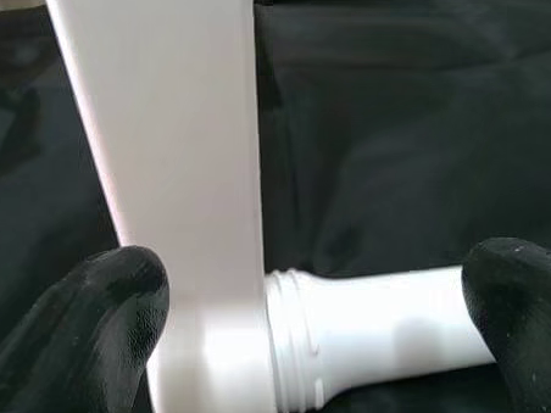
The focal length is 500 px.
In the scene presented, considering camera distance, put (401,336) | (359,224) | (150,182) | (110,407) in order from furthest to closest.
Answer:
(359,224), (401,336), (150,182), (110,407)

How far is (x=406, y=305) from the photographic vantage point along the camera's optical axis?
160mm

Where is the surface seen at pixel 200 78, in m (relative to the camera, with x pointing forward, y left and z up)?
(0.098, 0.015, 0.025)

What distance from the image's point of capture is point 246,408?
0.14m

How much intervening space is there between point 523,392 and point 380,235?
0.499 ft

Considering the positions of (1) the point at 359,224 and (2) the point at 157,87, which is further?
(1) the point at 359,224

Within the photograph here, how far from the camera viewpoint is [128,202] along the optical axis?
4.35 inches

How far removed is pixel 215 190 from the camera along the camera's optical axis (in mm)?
113

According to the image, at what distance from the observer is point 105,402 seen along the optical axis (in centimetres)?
6.9

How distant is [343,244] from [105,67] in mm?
156

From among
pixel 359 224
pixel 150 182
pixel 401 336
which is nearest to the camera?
pixel 150 182

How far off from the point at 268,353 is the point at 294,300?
0.02 meters

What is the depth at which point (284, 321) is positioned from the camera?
0.15 m

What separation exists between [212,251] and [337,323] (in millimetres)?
53

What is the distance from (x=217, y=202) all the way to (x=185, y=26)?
40 mm

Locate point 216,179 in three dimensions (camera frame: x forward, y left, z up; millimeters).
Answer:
(111, 13, 6)

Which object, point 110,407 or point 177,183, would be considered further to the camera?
point 177,183

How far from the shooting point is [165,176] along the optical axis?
10.8 cm

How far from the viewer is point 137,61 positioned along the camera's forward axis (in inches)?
3.67

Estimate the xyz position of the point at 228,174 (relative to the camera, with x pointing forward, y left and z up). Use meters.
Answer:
(0.112, 0.010, 0.007)

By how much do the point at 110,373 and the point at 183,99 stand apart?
0.05 meters

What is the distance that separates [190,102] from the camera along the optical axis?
10.0 cm
